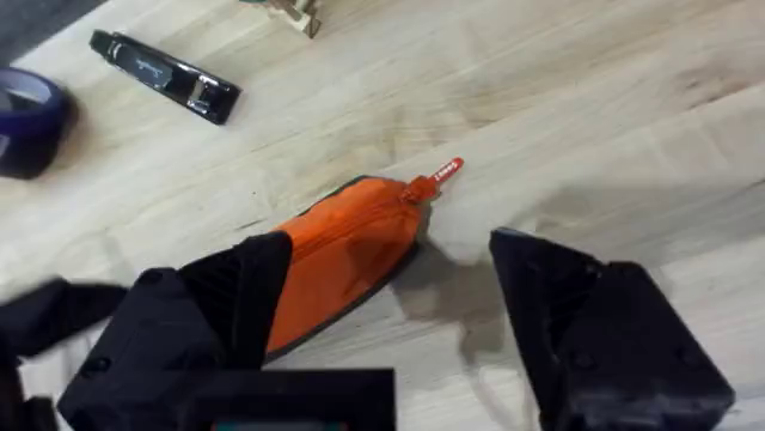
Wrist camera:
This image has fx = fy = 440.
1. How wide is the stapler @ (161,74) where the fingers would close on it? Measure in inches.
1.3 in or so.
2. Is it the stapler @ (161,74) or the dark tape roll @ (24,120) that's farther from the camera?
My answer is the dark tape roll.
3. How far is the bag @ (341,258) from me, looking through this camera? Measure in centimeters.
The camera is 29.5 cm from the bag @ (341,258).
